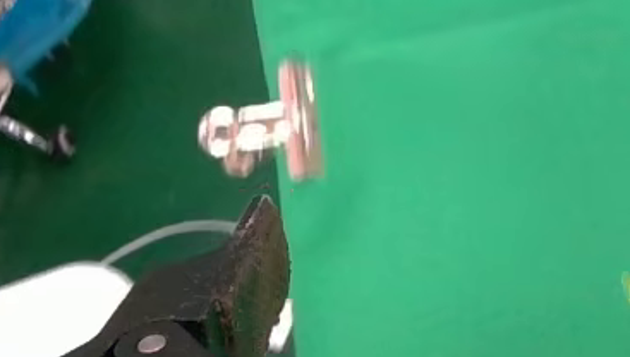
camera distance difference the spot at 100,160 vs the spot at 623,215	1021 millimetres
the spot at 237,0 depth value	1440 millimetres
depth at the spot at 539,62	406 millimetres
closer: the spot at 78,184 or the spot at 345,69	the spot at 345,69
